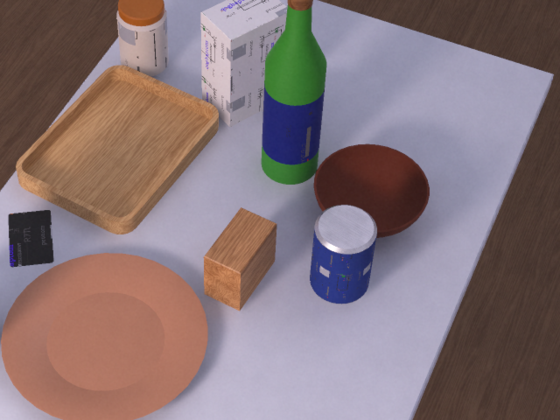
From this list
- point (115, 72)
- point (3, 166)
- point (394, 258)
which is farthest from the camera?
point (3, 166)

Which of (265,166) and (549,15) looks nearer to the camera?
(265,166)

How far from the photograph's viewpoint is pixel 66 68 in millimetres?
2653

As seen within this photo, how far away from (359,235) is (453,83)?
1.369 feet

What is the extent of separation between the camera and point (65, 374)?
1.441 m

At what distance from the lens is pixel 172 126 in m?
1.698

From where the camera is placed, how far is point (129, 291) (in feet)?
4.975

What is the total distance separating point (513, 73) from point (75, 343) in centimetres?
75.4

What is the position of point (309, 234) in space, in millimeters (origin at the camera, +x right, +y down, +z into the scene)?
(38, 31, 1591)

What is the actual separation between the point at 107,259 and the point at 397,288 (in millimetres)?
363

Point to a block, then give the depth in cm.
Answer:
(240,258), 146.4 cm

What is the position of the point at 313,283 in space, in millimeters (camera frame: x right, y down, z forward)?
(41, 90, 1519)

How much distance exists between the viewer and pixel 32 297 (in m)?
1.495

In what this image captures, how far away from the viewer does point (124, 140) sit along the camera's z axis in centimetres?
167.8

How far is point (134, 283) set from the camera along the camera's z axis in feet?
4.987

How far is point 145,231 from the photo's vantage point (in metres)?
1.584

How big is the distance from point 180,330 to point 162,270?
0.088 metres

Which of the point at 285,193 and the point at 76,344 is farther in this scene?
the point at 285,193

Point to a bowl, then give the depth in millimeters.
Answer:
[374,185], 1641 millimeters
